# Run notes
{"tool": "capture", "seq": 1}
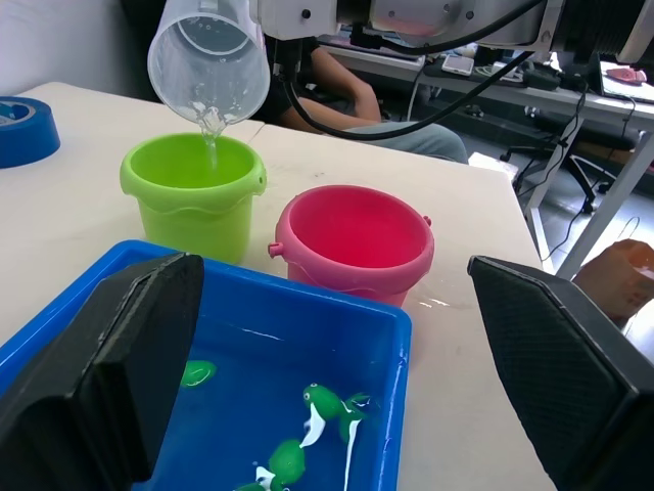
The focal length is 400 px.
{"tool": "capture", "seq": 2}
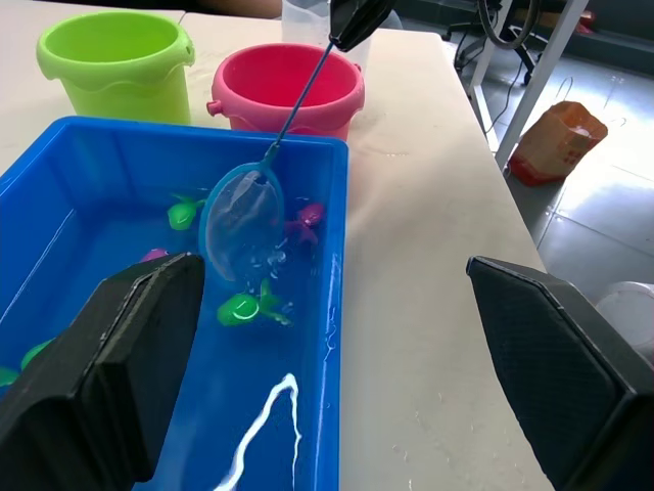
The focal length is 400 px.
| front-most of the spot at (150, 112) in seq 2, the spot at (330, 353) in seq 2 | spot at (330, 353) in seq 2 |
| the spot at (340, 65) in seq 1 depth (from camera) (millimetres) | 989 |
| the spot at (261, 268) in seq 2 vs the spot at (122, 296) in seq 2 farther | spot at (261, 268) in seq 2 |
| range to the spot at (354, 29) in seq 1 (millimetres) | 253 |
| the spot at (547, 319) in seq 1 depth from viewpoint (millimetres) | 70 |
